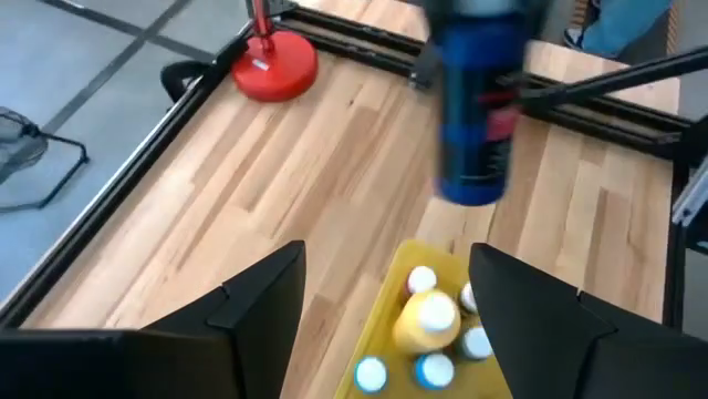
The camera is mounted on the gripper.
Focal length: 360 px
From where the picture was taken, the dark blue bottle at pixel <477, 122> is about 128 mm away.
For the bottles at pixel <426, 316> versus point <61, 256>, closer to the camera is the bottles at pixel <426, 316>.
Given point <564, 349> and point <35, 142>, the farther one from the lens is point <35, 142>.
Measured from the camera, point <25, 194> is 1488 mm away.
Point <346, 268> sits 472 mm from the camera.
